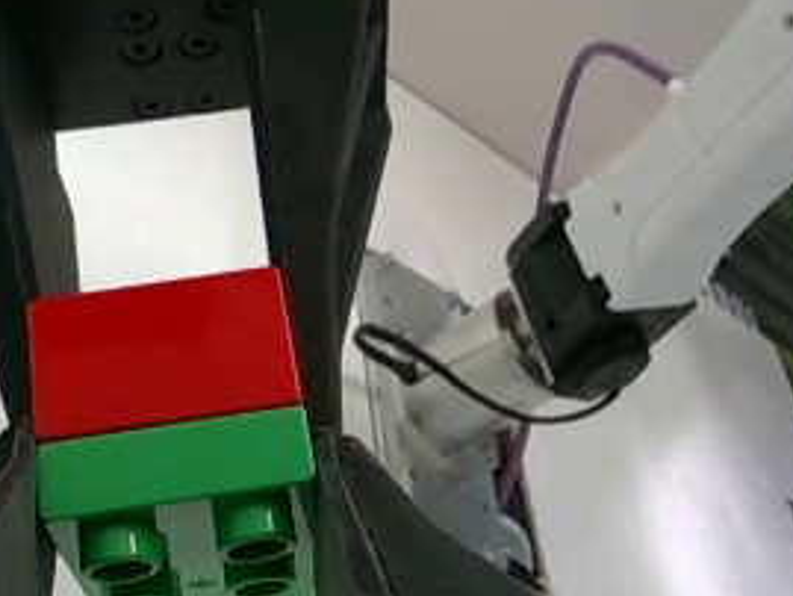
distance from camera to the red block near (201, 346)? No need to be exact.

Approximately 139 millimeters.

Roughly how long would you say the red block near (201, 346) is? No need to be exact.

Approximately 31 millimeters.

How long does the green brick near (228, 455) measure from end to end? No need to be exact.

Approximately 31 millimeters.

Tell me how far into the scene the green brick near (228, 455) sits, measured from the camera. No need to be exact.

Approximately 132 millimeters.

